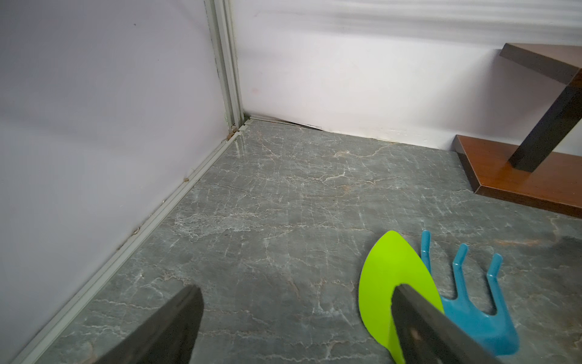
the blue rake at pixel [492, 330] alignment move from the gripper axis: Right by 0.171 m, down by 0.100 m
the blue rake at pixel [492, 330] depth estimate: 0.176 m
